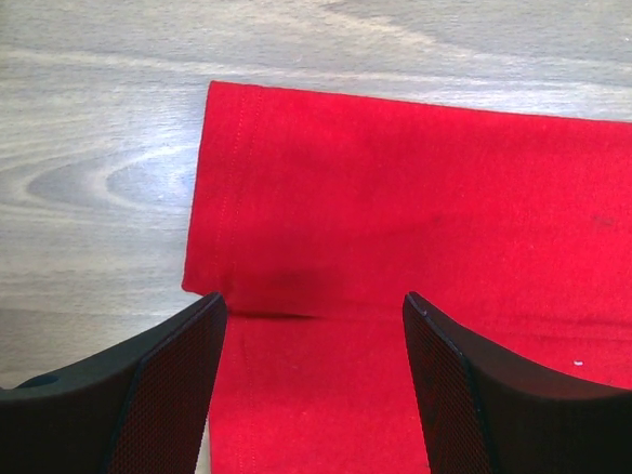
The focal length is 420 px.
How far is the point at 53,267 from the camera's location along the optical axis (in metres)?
0.20

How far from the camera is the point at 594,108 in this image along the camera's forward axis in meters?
0.20

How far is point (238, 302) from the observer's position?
208 mm

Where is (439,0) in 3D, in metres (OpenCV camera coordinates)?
(0.057, -0.109, 0.195)

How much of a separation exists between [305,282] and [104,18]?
148 millimetres

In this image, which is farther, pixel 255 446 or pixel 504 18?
pixel 255 446

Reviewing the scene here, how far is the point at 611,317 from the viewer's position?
21.7 cm

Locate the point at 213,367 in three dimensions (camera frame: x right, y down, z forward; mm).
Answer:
(-32, 41, 133)

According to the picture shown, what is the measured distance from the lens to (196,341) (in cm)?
11.6

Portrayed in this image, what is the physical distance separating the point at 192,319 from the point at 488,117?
16.2 cm

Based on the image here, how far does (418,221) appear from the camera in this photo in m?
0.21

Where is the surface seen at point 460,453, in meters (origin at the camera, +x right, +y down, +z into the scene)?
(0.029, 0.044, 0.082)

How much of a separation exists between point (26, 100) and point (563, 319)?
0.28 meters

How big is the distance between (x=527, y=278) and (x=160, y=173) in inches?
7.43

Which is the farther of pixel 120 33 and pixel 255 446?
pixel 255 446

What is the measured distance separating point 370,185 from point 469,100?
63 mm

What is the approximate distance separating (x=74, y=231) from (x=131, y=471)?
15.4 centimetres

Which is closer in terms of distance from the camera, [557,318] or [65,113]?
[65,113]

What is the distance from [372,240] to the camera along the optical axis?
0.680 feet

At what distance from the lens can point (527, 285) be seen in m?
0.21

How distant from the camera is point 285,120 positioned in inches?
7.54
